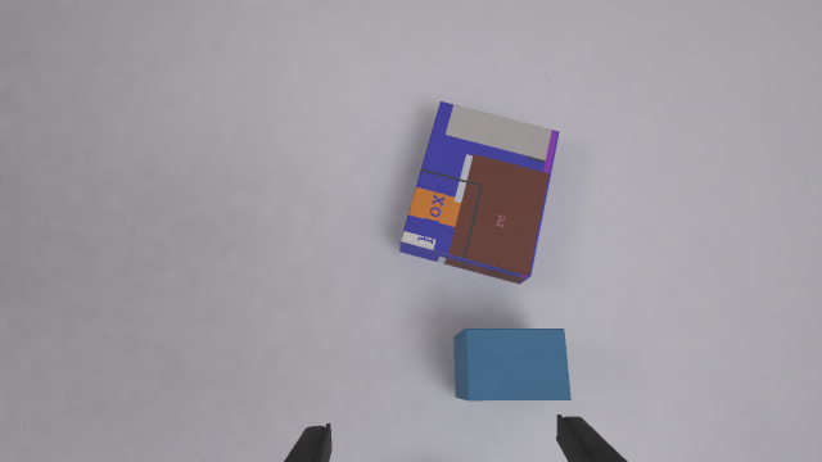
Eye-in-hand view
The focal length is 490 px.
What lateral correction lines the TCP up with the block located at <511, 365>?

Right: 3.8 cm

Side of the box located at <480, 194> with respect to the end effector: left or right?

Right

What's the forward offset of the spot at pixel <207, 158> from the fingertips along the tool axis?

Approximately 16.7 cm

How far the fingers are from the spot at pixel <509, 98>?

Approximately 23.1 cm

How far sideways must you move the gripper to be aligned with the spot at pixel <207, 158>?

Left: 12.9 cm

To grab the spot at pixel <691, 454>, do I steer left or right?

Right

